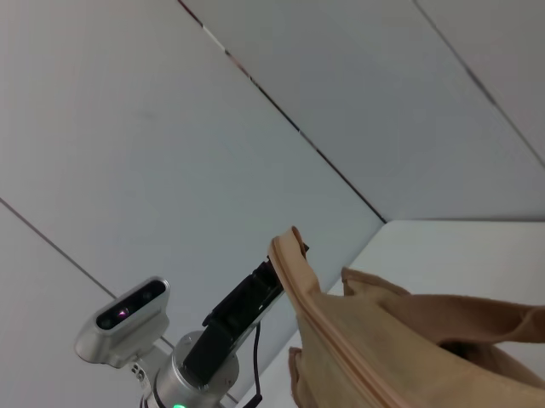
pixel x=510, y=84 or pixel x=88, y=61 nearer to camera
pixel x=510, y=84
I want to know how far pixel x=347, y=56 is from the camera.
about 0.628 m
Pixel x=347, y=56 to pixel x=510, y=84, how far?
about 0.209 m
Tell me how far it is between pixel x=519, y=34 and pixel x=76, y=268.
about 0.650 m
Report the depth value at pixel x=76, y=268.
about 0.773 m
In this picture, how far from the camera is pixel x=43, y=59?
about 0.756 m
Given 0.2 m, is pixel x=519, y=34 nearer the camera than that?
no
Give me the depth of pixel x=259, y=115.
about 0.865 m
